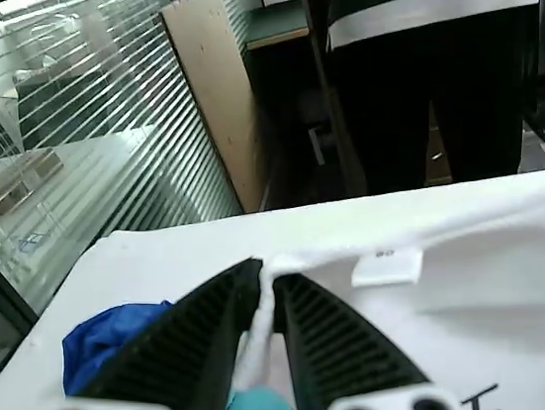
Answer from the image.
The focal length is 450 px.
Determine whether the point at (492,46) or the point at (35,147) is closer to the camera.
=> the point at (35,147)
What distance is there between the point at (387,204) and the point at (200,209)?
=> approx. 30.9 inches
What's the camera's distance to the point at (161,14)?
=> approx. 47.6 inches
